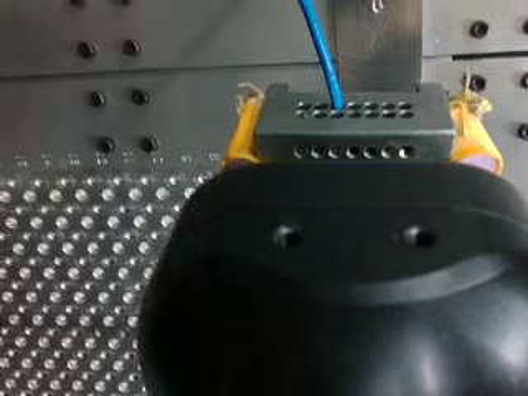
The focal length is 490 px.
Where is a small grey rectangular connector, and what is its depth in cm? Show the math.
Location: (393, 126)
Endpoints: (259, 122), (452, 122)
Span in pixels = 452 - 259 = 193 px
Physical span ≈ 4.7 cm
Distance = focal length * physical span / span in pixels = 490 * 4.7 / 193 = 11.9 cm
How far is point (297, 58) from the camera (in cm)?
30.6
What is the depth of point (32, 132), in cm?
34.2
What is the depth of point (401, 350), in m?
0.066
